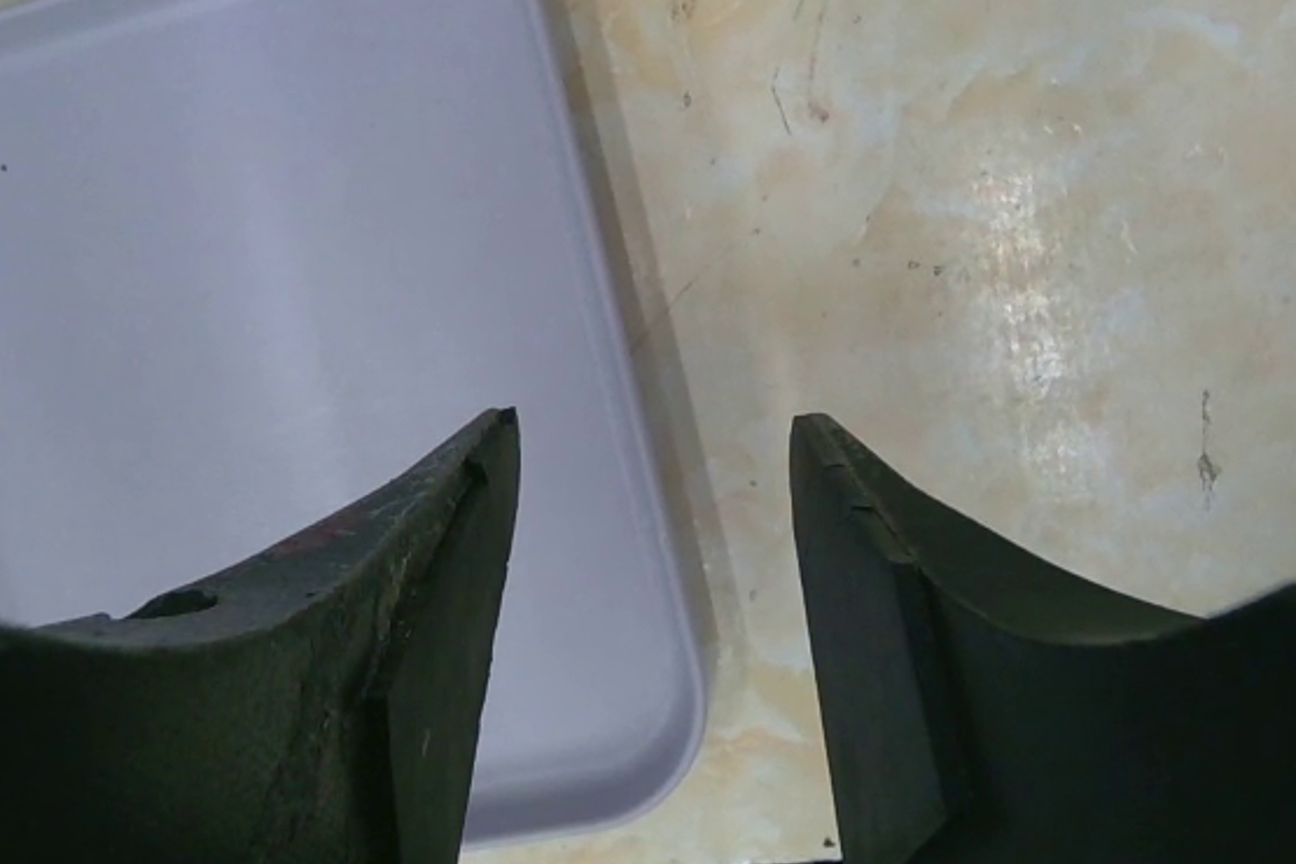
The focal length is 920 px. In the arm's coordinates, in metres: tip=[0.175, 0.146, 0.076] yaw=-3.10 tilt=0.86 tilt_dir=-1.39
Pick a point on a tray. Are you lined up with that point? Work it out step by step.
Tray: pixel (213, 223)
Going straight down, the gripper lands at: (703, 399)
Error right in the image ≈ -0.120 m
Error up in the image ≈ 0.041 m
Image right, in the arm's axes = (cos(yaw), sin(yaw)) = (cos(-3.10), sin(-3.10)) = (-0.999, -0.042)
Image up, in the arm's axes = (-sin(yaw), cos(yaw)) = (0.042, -0.999)
Move = error right × image right + error up × image up = -0.120 × (-0.999, -0.042) + 0.041 × (0.042, -0.999) = (0.122, -0.036) m
Goal = tip + move = (0.175, 0.146) + (0.122, -0.036) = (0.297, 0.110) m
Distance to move = √(0.122² + (-0.036)²) = 0.127 m
Lined up (within 0.02 m)? 0.127 ≥ 0.02, so no
